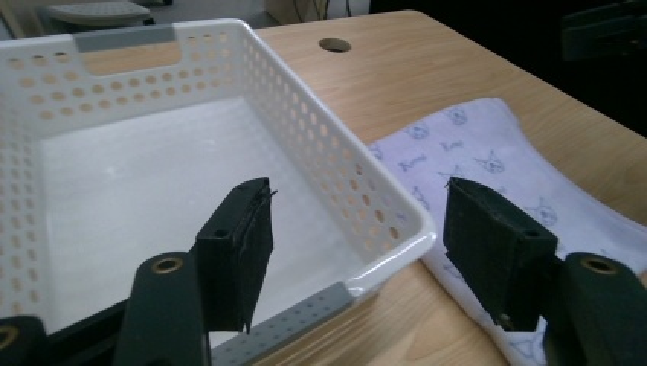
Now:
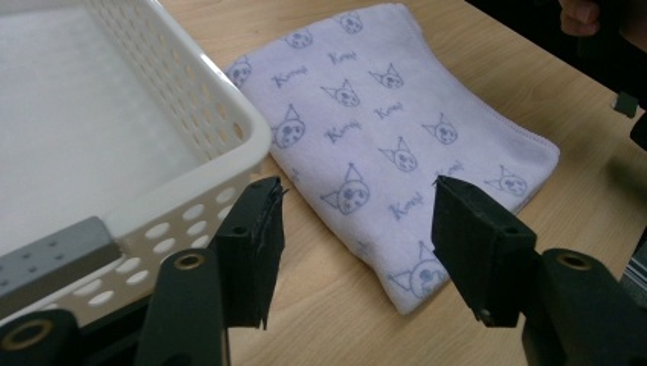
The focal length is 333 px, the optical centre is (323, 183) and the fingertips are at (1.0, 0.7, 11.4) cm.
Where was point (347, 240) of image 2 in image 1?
[468, 306]
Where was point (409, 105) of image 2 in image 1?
[511, 189]
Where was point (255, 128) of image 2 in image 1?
[424, 220]
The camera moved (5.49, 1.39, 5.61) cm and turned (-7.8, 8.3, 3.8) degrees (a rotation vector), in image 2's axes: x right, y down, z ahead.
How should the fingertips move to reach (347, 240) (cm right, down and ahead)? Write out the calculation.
In image 1: (468, 306)
Lens distortion: small
Without the rotation = (468, 306) rotated by (7.8, -8.3, -3.8) degrees = (415, 245)
Parallax in x = 415 - 347 = 68 px
Pixels from centre = 415 - 323 = 92 px
Depth = (focal length * move right - pixels from centre * move ahead) / parallax = (333 * 5.49 - 92 * 5.61) / 68 = (1828.17 - 516.12) / 68 = 1312.05 / 68 = 19.3 cm
Right of the camera = (x - centre x) * depth / focal length = (347 - 323) * 19.3 / 333 = 1.4 cm
Down from the camera = (y - centre y) * depth / focal length = (240 - 183) * 19.3 / 333 = 3.3 cm
Offset = (right, down, depth) - fingertips = (1.4, 3.3, 19.3) - (1.0, 0.7, 11.4) = (0.4, 2.6, 7.9) cm
Between the fingers? no
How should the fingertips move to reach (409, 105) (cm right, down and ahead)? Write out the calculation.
In image 1: (511, 189)
Lens distortion: small
Without the rotation = (511, 189) rotated by (7.8, -8.3, -3.8) degrees = (452, 134)
Parallax in x = 452 - 409 = 43 px
Pixels from centre = 452 - 323 = 129 px
Depth = (focal length * move right - pixels from centre * move ahead) / parallax = (333 * 5.49 - 129 * 5.61) / 43 = (1828.17 - 723.69) / 43 = 1104.48 / 43 = 25.7 cm
Right of the camera = (x - centre x) * depth / focal length = (409 - 323) * 25.7 / 333 = 6.6 cm
Down from the camera = (y - centre y) * depth / focal length = (105 - 183) * 25.7 / 333 = -6.0 cm
Offset = (right, down, depth) - fingertips = (6.6, -6.0, 25.7) - (1.0, 0.7, 11.4) = (5.6, -6.7, 14.3) cm
Between the fingers? no
